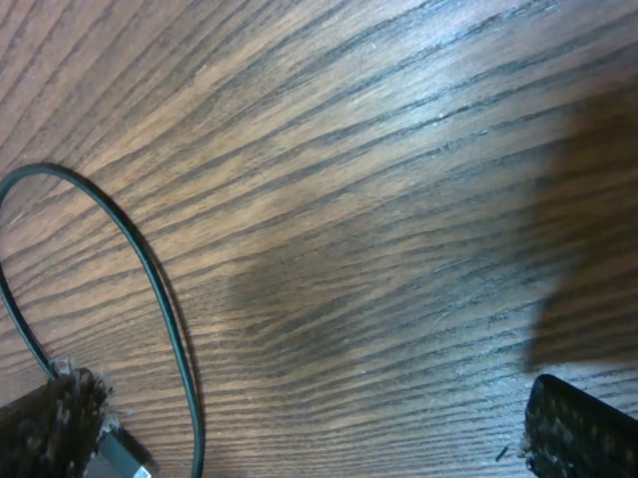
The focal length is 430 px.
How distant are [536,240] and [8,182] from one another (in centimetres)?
18.5

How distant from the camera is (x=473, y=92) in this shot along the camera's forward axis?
9.1 centimetres

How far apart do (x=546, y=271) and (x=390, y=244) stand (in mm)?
37

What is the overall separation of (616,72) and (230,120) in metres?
0.089

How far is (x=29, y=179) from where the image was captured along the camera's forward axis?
163 mm

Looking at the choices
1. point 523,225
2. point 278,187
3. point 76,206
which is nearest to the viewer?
point 523,225

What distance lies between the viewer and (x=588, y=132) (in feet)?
0.280

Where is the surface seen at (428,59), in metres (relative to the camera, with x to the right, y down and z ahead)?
(0.024, -0.039, 0.093)

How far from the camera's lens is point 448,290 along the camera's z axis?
0.108 m

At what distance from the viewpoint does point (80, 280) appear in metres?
0.170

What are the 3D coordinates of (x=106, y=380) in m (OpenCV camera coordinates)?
(-0.092, 0.061, 0.186)

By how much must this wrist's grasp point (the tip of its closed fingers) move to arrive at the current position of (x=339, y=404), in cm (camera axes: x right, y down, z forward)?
(0.6, 1.8, 4.1)

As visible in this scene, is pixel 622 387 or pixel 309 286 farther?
pixel 309 286

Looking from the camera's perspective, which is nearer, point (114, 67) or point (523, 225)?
point (523, 225)

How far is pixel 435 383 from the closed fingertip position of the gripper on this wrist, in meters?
0.041

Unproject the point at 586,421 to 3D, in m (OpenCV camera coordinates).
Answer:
(0.048, 0.032, 0.076)

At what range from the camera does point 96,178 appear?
14.7 cm

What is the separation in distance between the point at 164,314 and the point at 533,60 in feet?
0.440

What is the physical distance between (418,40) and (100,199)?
11.5 cm

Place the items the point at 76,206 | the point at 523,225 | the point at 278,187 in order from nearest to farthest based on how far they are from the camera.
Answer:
the point at 523,225, the point at 278,187, the point at 76,206

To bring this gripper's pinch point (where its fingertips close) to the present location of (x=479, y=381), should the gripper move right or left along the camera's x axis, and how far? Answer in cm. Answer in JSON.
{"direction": "right", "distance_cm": 4.2}

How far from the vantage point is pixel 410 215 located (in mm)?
106

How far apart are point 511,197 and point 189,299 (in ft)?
0.349

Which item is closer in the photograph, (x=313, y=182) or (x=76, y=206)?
(x=313, y=182)

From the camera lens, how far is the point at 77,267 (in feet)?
0.552

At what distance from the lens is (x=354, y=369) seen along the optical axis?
12.9 cm

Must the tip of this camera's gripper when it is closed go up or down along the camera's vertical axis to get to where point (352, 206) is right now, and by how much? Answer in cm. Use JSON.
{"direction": "up", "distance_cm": 4.3}
